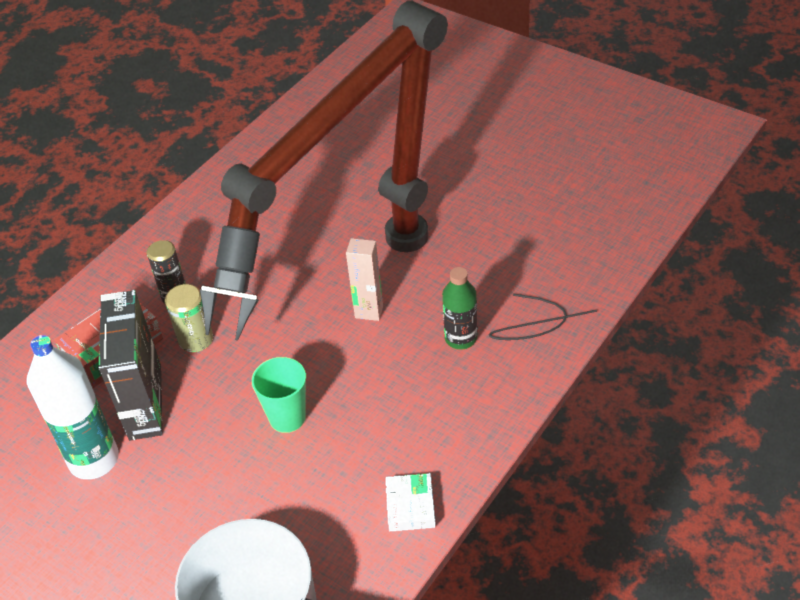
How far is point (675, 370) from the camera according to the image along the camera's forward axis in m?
3.10

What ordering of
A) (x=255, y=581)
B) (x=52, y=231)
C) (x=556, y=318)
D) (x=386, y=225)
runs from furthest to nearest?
(x=52, y=231) > (x=386, y=225) > (x=556, y=318) > (x=255, y=581)

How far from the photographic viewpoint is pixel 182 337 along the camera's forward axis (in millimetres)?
2109

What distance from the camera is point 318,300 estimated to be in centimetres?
220.9

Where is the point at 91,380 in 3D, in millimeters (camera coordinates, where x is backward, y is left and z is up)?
(-2084, 557, -145)

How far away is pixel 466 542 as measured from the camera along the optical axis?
2796mm

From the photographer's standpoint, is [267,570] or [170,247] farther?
[170,247]

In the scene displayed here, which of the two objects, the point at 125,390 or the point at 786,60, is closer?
the point at 125,390

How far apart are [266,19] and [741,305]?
2.10 m

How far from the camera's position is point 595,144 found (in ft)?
8.06

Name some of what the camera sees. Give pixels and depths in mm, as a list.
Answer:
- bottle (71, 410): 1831 mm
- cup (281, 385): 2014 mm

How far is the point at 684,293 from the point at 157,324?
1.71 meters

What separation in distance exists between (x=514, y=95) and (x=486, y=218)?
398 millimetres

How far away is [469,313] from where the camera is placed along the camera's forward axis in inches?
80.25

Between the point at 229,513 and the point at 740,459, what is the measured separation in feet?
4.97

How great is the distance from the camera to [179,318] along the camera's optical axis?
6.780ft

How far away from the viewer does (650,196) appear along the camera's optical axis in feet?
7.68

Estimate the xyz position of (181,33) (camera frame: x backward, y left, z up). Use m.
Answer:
(-4.291, 0.812, 0.990)
